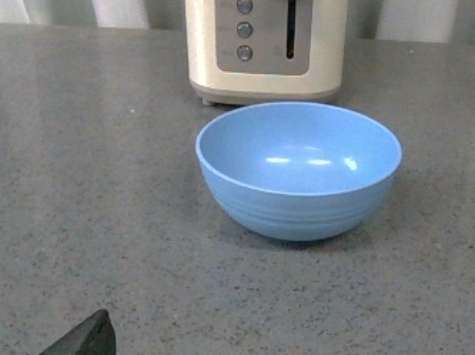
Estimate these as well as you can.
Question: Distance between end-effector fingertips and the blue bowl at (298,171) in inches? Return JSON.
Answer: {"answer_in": 13.2}

